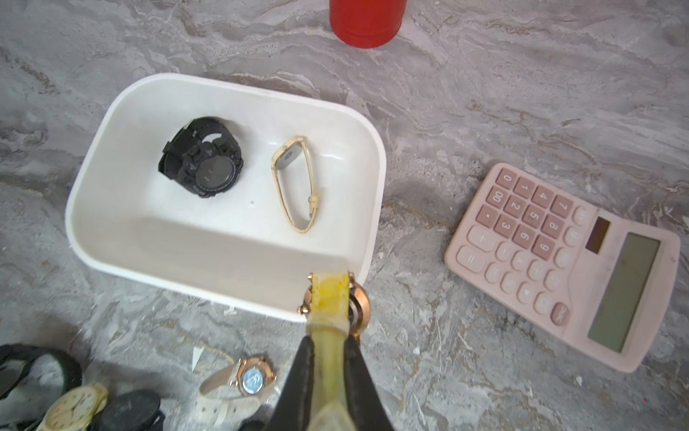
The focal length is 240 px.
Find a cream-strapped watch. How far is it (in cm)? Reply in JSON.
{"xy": [70, 415], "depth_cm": 19.1}
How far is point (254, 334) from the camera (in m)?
0.232
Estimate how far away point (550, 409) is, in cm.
21.1
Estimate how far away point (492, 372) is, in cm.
21.8
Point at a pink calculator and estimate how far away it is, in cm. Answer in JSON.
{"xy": [580, 268], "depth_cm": 21.2}
